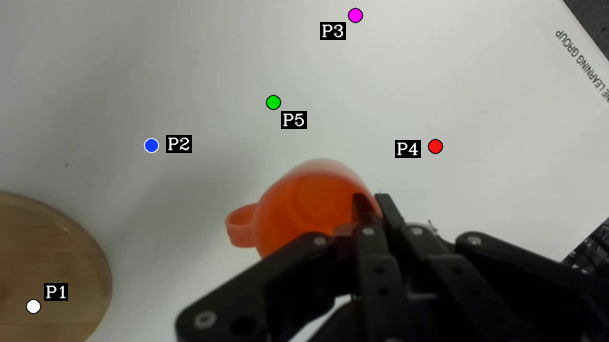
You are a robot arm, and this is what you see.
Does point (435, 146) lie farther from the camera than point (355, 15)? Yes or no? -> Yes.
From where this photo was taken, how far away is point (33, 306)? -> Roughly 272 mm.
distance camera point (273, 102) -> Roughly 257 mm.
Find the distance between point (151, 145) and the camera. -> Roughly 255 mm.
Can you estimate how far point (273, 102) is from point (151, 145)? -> Roughly 95 mm.
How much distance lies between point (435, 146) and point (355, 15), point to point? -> Roughly 122 mm.
